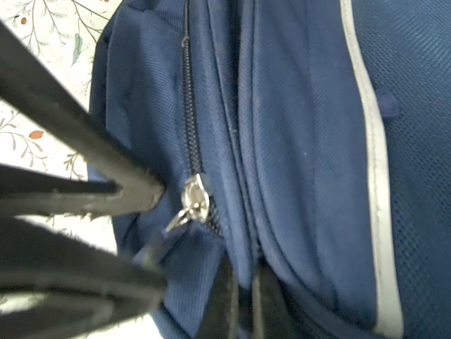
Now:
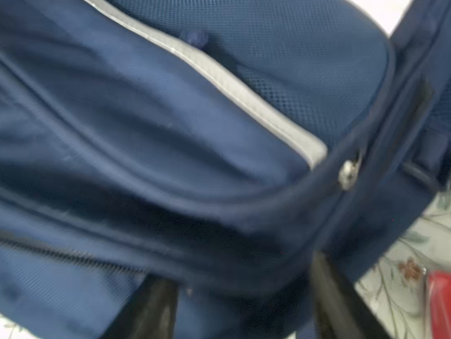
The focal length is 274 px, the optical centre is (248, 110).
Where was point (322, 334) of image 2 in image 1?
on the gripper
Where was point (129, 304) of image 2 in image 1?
on the gripper
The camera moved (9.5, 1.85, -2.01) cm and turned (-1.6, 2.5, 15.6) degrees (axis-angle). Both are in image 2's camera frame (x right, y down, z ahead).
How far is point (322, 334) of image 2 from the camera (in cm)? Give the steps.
Match in image 1: it moves with the camera, so can't triangulate
Depth ≈ 8.5 cm
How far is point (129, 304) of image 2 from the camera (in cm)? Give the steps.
Match in image 1: it moves with the camera, so can't triangulate
Depth ≈ 6.9 cm
